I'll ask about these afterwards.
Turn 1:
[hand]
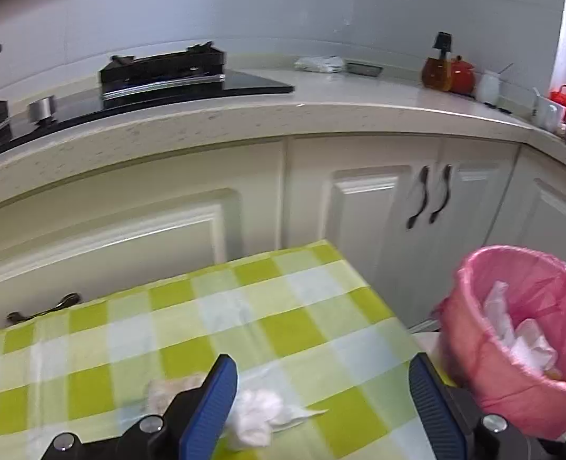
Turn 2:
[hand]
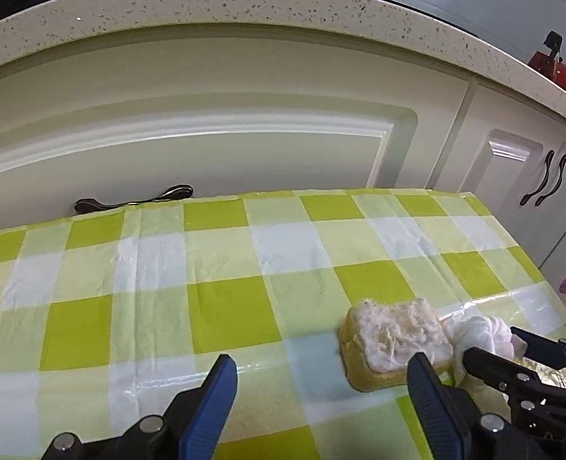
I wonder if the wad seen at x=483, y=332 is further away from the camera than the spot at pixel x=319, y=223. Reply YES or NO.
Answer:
NO.
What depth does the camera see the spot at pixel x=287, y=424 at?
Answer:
15.7 cm.
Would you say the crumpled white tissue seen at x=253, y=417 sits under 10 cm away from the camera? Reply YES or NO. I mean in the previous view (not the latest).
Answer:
NO.
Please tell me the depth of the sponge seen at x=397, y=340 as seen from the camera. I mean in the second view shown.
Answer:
17.1 cm.
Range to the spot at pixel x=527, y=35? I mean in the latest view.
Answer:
80.0 cm.
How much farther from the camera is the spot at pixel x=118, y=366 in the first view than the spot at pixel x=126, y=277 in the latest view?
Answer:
5.9 cm.
